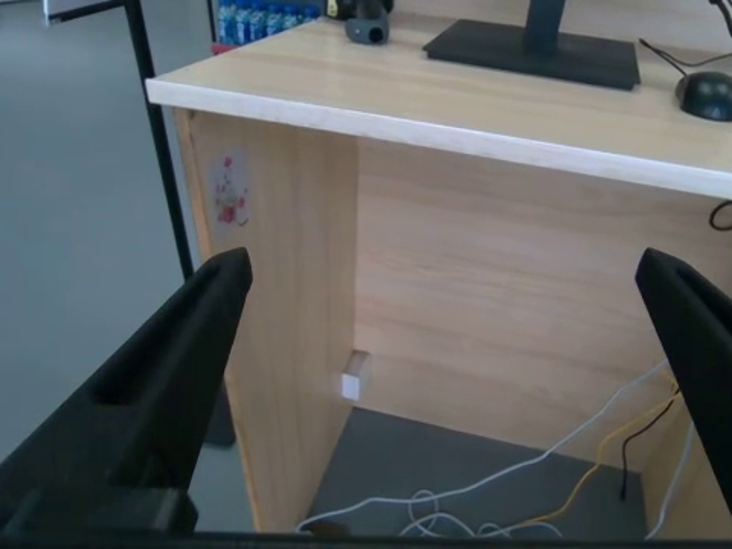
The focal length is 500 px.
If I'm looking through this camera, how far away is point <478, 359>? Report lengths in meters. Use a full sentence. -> The distance between the lens and point <478, 359> is 1.021 m.
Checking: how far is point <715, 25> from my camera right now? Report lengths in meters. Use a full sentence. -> Looking through the camera, point <715, 25> is about 0.610 m away.
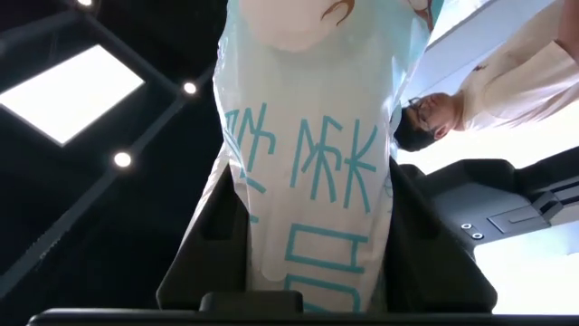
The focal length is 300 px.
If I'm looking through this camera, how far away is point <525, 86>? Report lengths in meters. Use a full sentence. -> The distance between the lens and point <525, 86> is 1.071 m.
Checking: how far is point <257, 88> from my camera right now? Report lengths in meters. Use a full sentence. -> Looking through the camera, point <257, 88> is about 0.079 m away.
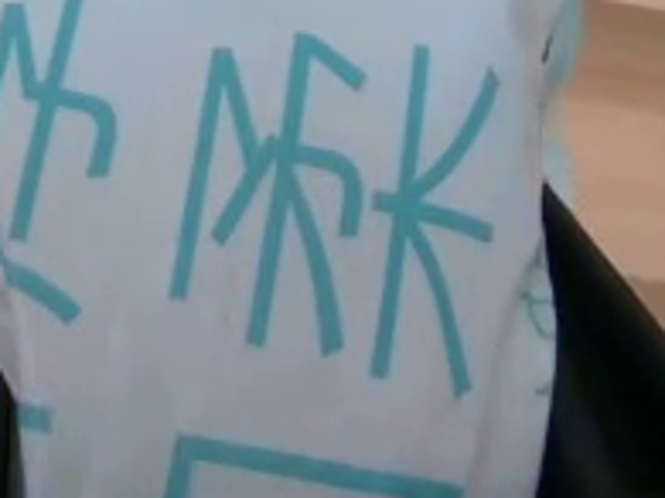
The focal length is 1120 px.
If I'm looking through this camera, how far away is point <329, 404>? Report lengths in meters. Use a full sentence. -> The distance between the lens and point <329, 404> is 0.076 m.
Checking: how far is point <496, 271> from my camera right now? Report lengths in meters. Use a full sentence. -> Looking through the camera, point <496, 271> is about 0.080 m away.
